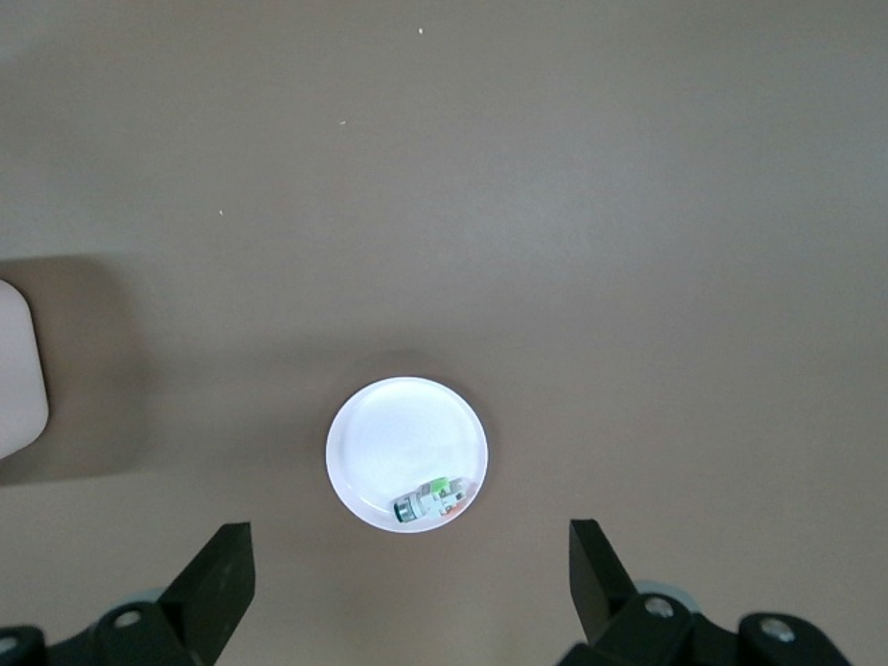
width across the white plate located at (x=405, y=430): 7.2 inches
